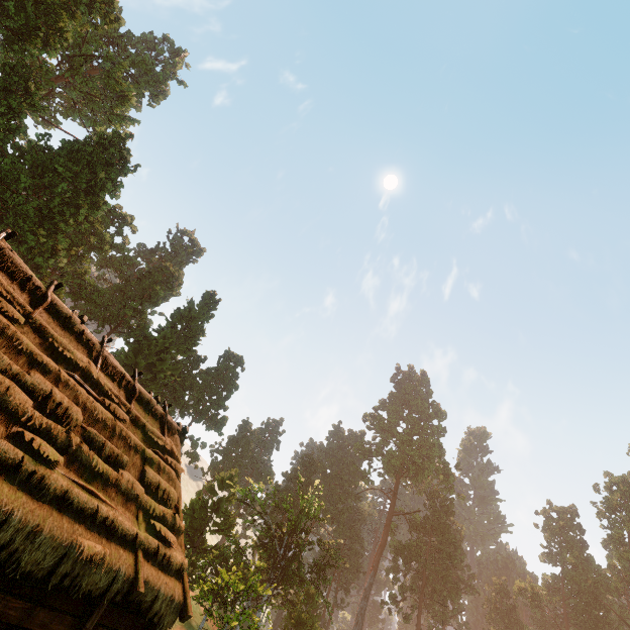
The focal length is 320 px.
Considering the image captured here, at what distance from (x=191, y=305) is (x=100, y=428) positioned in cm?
4550

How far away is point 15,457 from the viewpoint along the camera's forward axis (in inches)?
229

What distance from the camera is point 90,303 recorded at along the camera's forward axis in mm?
39268

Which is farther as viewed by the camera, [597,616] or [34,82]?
[597,616]

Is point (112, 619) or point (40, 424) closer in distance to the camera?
point (40, 424)

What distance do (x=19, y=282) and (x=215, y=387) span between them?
168 ft

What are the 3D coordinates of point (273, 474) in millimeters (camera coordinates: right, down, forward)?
(-8038, 30497, 61914)

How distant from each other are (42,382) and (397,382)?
68.8 meters

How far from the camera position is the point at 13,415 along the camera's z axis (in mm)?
6421

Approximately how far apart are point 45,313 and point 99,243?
1467 inches

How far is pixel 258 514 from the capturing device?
27.9 m

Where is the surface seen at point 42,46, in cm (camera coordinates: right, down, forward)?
(-2273, -2238, 2671)

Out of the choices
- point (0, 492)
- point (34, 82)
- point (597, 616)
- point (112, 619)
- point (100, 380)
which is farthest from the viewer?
point (597, 616)

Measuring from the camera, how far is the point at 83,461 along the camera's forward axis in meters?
7.52

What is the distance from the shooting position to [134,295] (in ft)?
151

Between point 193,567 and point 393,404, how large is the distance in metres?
46.3

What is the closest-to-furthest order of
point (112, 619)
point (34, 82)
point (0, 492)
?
point (0, 492), point (112, 619), point (34, 82)

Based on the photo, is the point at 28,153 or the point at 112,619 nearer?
the point at 112,619

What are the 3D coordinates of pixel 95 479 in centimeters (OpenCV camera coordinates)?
(-524, 392, 768)

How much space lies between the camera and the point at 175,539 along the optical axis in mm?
9097

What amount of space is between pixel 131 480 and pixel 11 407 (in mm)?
3673

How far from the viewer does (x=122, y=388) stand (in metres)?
10.8

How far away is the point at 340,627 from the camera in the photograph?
2866 inches
